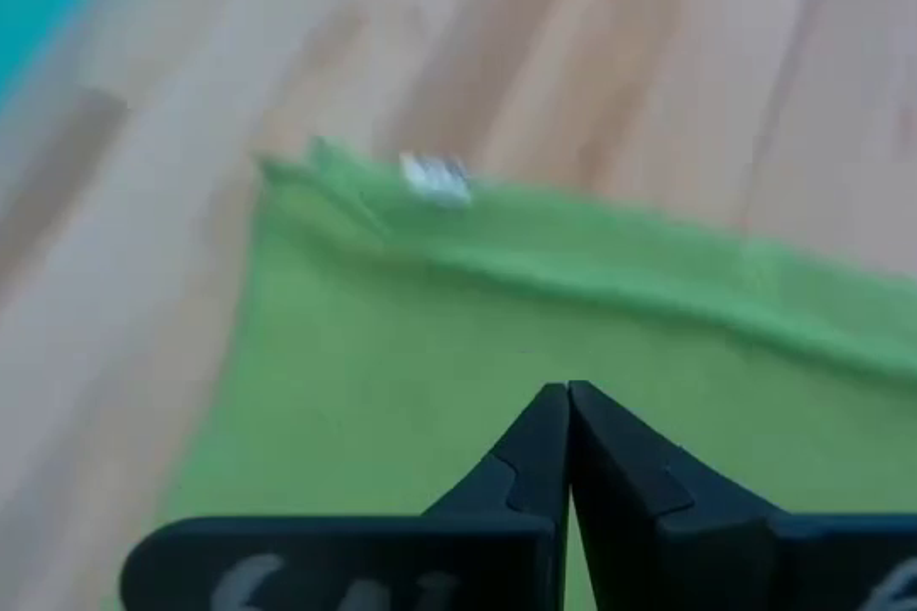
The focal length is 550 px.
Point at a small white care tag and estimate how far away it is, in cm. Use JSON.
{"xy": [433, 175], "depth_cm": 19.6}
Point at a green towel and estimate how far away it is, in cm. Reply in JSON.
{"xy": [849, 384], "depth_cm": 16.6}
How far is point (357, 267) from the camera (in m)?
0.18
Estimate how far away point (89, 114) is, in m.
0.21
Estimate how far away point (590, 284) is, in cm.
17.9
